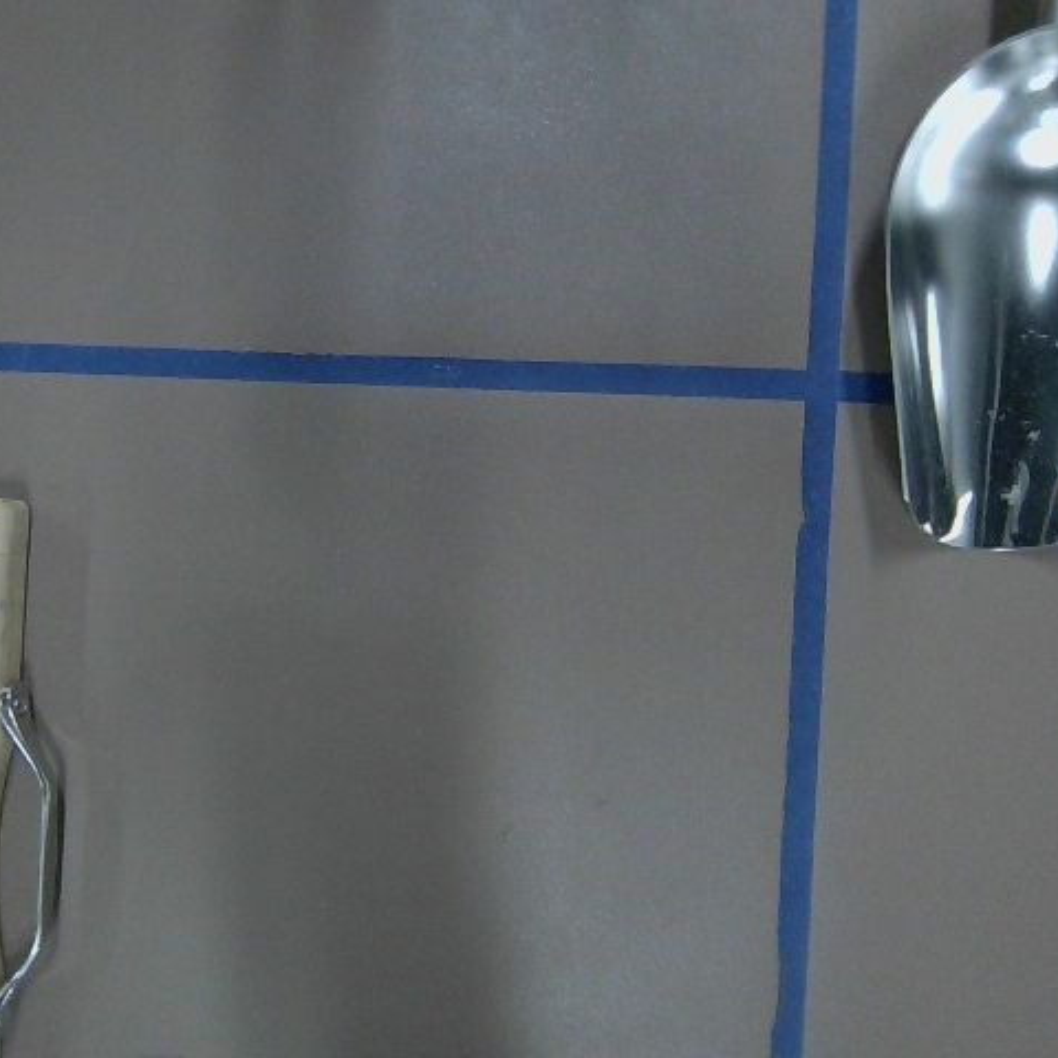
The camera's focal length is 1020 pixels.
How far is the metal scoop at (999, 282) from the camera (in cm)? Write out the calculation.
Physical span ≈ 14.3 cm
Edges: (999, 47), (999, 547)
Apparent span = 547 - 47 = 500 px
Distance from the camera = focal length · physical span / apparent span = 1020 · 14.3 / 500 = 29.2 cm
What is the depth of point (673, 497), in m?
0.331
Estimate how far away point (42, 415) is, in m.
0.351
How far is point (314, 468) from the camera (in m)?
0.342
